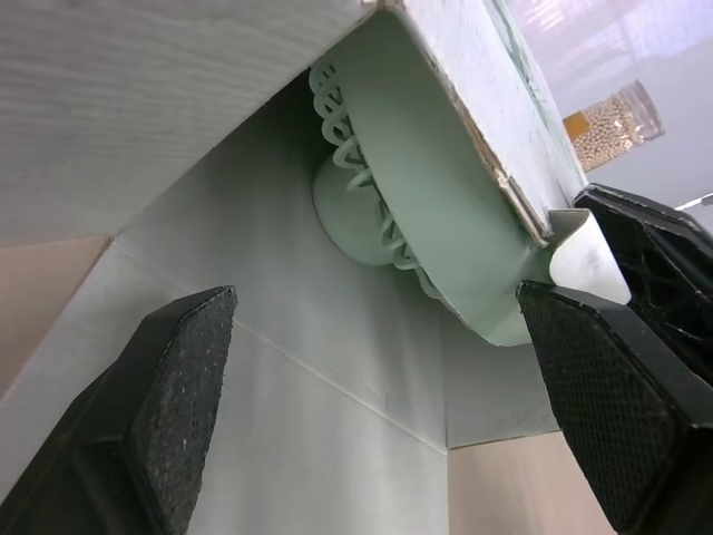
**Question:** Is the spot at (275, 241) in excess of 0.06 m from the lens? (yes/no)
**Answer:** yes

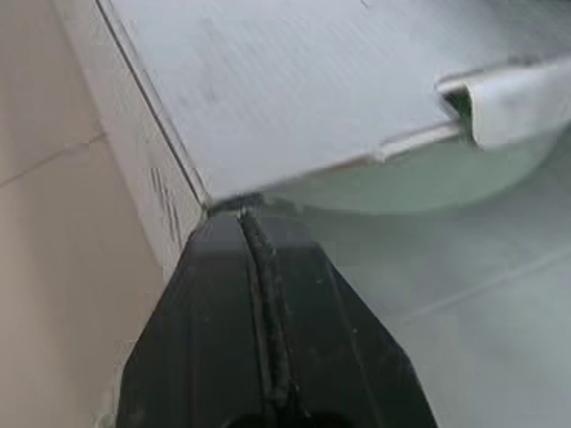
**Question:** Is the spot at (511, 425) in excess of 0.4 m from the lens? (yes/no)
**Answer:** no

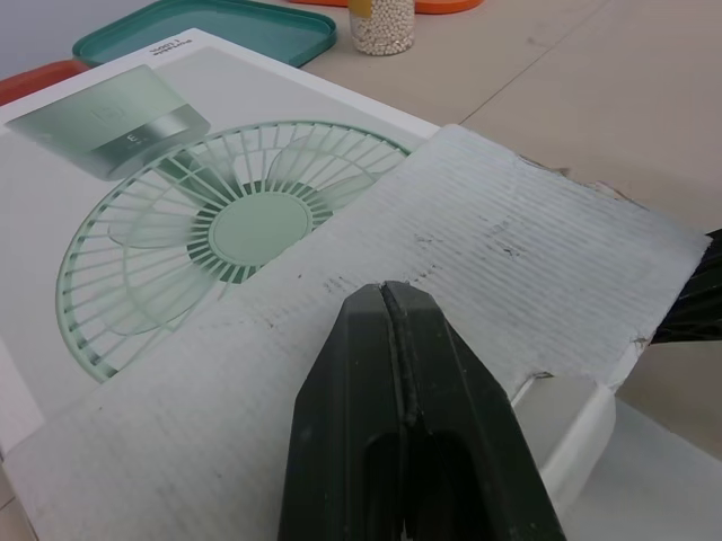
**Question:** Is the spot at (196, 471) in excess of 0.13 m from the lens? (yes/no)
**Answer:** no

